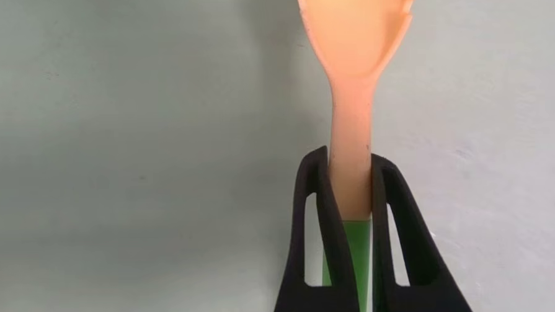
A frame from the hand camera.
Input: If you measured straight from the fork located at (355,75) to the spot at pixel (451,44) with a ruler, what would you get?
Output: Around 43 mm.
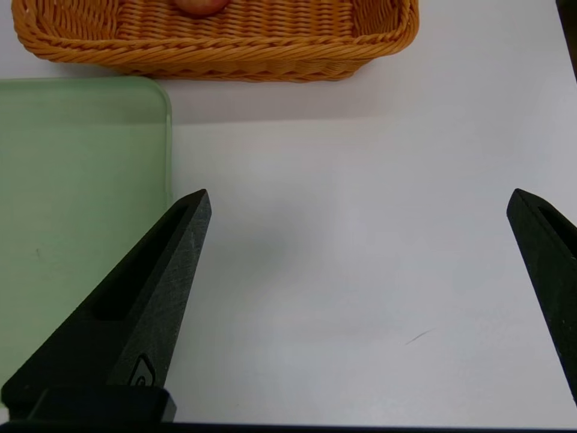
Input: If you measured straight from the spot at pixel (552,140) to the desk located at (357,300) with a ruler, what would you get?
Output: Around 258 mm.
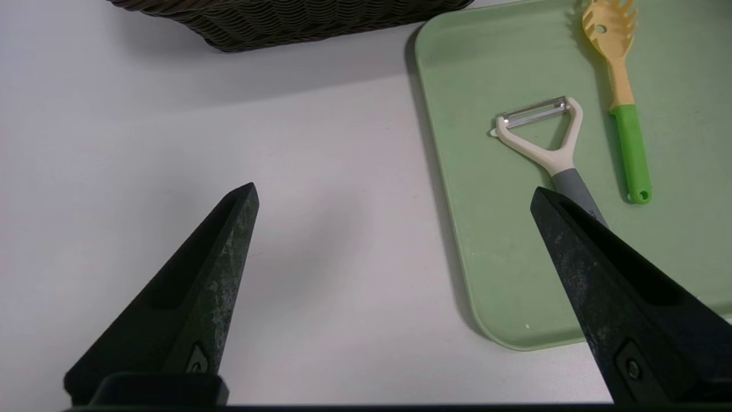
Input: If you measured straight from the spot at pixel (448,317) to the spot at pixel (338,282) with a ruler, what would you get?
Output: Around 81 mm.
